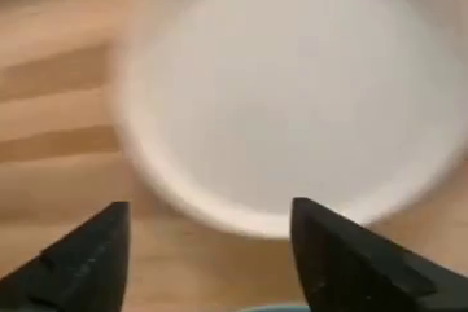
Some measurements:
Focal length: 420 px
Report the horizontal and vertical correction that brings the gripper in line with the white plate at [306, 87]. Measure in centimetres.
5.9 to the right and 0.6 up
Distance the end effector must still advance to come level with the white plate at [306, 87], in centimetres? Just the number.
12.1
